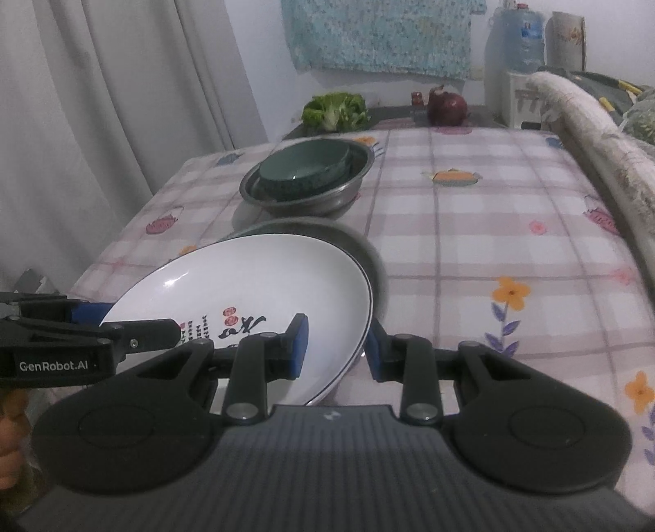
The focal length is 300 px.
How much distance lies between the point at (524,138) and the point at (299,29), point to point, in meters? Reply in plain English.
They're about 1.99 m apart.
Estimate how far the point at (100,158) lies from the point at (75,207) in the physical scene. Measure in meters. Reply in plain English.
It's about 0.27 m.
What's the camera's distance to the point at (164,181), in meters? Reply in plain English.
About 1.46 m.
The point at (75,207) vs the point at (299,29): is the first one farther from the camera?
No
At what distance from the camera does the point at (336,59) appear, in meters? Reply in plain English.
It's roughly 1.82 m from the lens.
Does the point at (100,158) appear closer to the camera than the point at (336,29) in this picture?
Yes
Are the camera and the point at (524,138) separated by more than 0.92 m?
No
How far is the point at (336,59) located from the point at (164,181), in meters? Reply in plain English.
Around 1.39 m.
